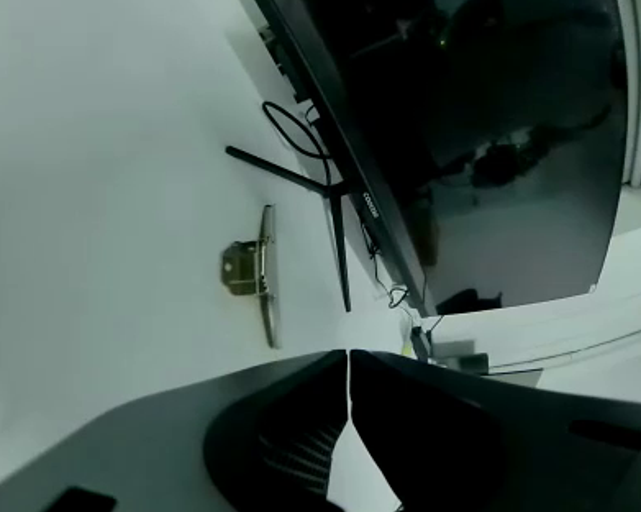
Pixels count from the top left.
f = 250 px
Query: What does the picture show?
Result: A gripper points at a white surface holding a metal clip and a black screen on a stand, with some cables nearby.
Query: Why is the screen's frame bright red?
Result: It isn't red; it's black.
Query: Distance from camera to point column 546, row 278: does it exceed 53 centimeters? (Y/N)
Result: N
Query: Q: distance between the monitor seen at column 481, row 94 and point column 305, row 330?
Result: Roughly 35.6 centimeters.
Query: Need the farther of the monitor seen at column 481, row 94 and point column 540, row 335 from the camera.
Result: It would be point column 540, row 335.
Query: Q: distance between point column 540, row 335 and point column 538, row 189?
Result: They're about 118.5 centimeters apart.
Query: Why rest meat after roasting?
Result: Resting lets the juices settle back through the meat, so less runs out when it is cut.
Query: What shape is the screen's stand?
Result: V-shaped, with two thin legs
